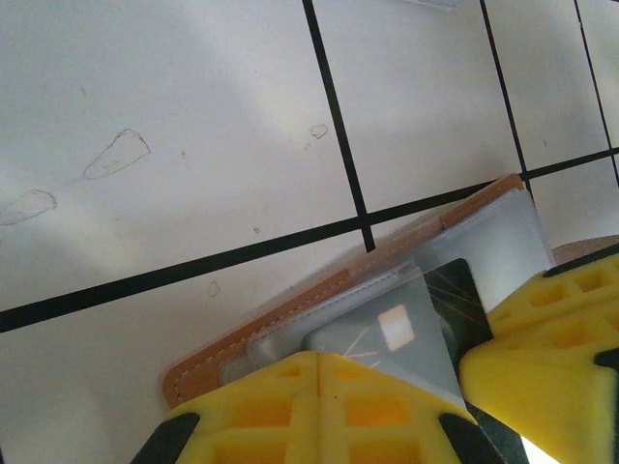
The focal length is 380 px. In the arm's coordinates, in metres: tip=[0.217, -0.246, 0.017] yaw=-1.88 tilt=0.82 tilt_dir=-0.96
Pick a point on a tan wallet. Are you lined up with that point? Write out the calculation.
Tan wallet: pixel (191, 377)
Where the gripper would land if it went straight down: (292, 367)
Error right in the picture ≈ -0.028 m
Error up in the picture ≈ 0.001 m
Picture right, in the arm's axes = (cos(yaw), sin(yaw)) = (cos(-1.88), sin(-1.88)) = (-0.304, -0.953)
Picture up, in the arm's axes = (-sin(yaw), cos(yaw)) = (0.953, -0.304)
Move = error right × picture right + error up × picture up = -0.028 × (-0.304, -0.953) + 0.001 × (0.953, -0.304) = (0.009, 0.026) m
New position = tip + move = (0.217, -0.246) + (0.009, 0.026) = (0.226, -0.220) m
Length of the move = √(0.009² + 0.026²) = 0.028 m
Lined up (within 0.02 m)? 0.028 ≥ 0.02, so no
